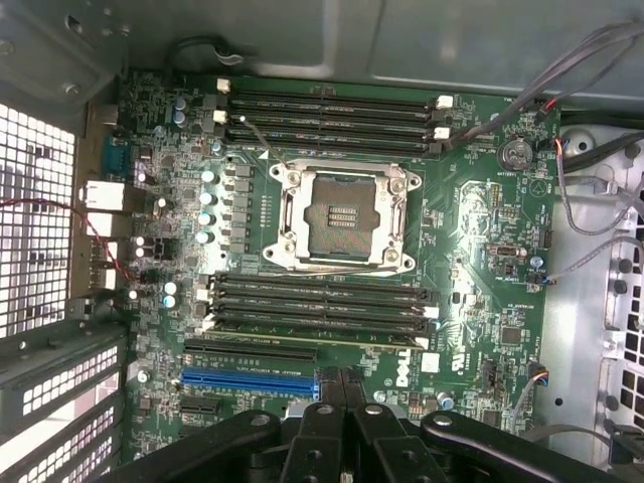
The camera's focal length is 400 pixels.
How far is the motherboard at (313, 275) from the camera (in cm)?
27.4
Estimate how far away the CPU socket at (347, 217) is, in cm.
26.9
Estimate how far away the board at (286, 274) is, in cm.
27.4
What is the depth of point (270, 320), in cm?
27.1
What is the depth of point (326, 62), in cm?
25.1
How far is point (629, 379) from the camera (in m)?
0.271
